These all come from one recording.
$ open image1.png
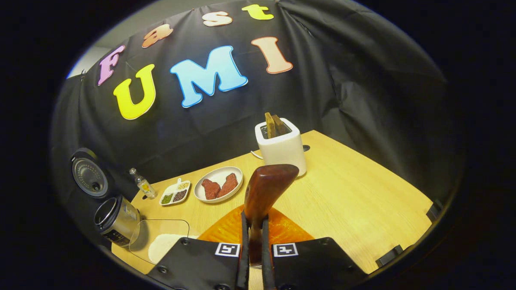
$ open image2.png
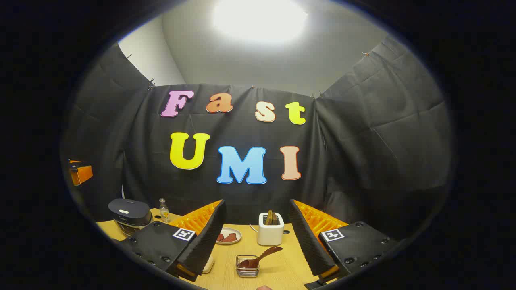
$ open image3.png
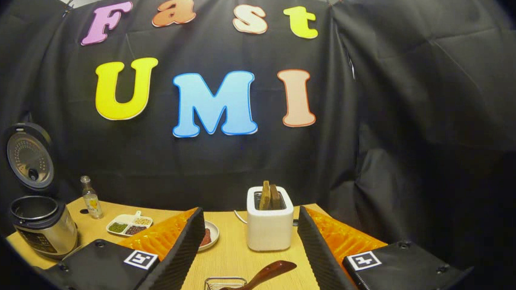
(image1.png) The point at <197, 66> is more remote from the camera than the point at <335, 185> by 26.5 centimeters.
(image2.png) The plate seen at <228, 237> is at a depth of 55.5 centimeters.
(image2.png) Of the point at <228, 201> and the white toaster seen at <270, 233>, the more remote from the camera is the point at <228, 201>.
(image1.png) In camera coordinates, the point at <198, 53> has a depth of 55.6 centimeters.
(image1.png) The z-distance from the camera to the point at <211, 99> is 65.0 centimeters.
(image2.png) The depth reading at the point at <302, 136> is 112.3 centimeters.
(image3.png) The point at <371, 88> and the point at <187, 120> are 86.4 centimeters apart.
